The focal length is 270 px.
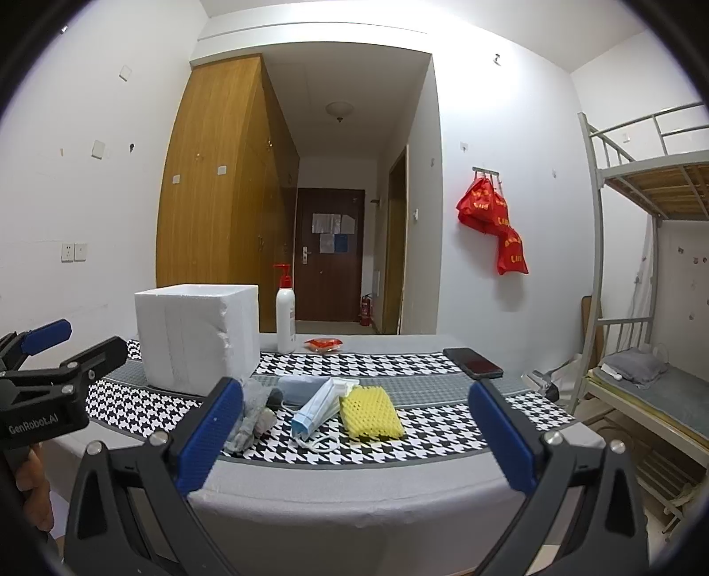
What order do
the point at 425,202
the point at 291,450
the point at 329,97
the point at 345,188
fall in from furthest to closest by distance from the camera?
the point at 345,188, the point at 329,97, the point at 425,202, the point at 291,450

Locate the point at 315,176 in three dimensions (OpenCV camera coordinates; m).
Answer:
(-0.615, -1.924, 3.838)

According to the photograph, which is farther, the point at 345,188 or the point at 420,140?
the point at 345,188

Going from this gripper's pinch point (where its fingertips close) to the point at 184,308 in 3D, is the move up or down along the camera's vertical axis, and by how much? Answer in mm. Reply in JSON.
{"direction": "up", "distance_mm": 27}

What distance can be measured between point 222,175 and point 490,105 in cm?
187.7

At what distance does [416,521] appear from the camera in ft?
0.607

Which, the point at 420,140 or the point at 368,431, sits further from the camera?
the point at 420,140

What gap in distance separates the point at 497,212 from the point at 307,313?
10.619 ft

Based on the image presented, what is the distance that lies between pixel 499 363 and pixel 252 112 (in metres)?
2.454

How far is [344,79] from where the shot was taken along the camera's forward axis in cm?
175.6

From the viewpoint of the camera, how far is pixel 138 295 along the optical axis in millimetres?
326

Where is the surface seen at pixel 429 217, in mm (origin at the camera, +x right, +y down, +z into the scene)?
(490, -557, 1699)

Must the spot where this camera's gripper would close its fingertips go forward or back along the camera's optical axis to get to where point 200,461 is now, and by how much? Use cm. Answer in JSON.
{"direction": "back", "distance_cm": 6.3}

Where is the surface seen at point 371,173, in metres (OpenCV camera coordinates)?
(0.252, -1.994, 3.878)

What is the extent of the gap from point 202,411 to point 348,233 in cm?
405.9

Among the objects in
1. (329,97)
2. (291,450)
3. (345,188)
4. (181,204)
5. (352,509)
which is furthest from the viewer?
(345,188)

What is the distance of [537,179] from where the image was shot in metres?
1.456

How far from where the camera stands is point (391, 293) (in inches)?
119.11

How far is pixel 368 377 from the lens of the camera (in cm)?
49.0

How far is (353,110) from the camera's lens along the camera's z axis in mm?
2314

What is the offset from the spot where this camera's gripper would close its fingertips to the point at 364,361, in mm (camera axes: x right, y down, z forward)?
(17, 89, 436)

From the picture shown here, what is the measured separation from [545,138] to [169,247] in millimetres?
2822

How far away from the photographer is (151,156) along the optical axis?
1184 mm

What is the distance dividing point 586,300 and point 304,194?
3.834m

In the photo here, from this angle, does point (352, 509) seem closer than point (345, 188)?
Yes

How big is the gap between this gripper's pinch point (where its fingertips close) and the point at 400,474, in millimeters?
183

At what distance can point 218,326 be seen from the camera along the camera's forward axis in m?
0.344
